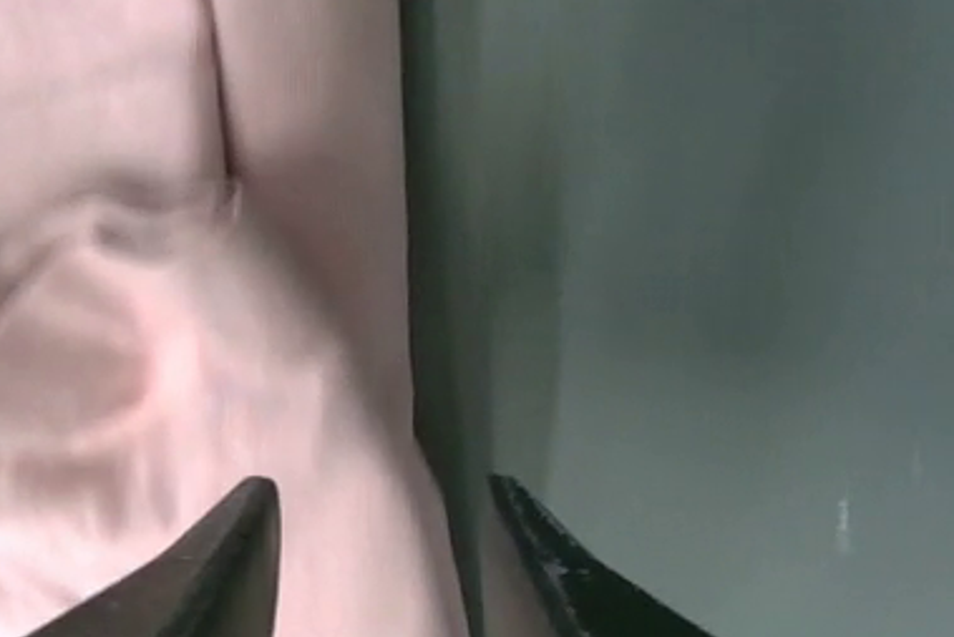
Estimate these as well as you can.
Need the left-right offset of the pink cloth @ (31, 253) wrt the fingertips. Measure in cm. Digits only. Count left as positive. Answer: 6.3
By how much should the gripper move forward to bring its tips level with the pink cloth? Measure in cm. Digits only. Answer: 4.9
